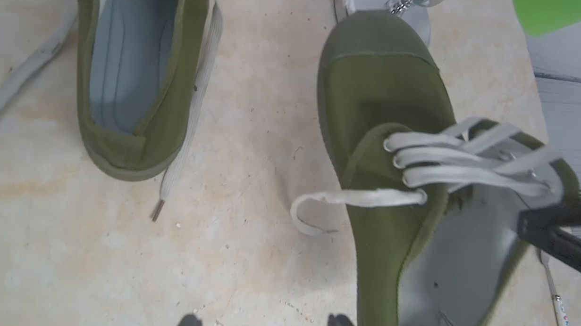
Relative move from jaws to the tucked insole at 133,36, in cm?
8.4 left, 5.1 up and 16.6 forward
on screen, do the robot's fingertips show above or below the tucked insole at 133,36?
below
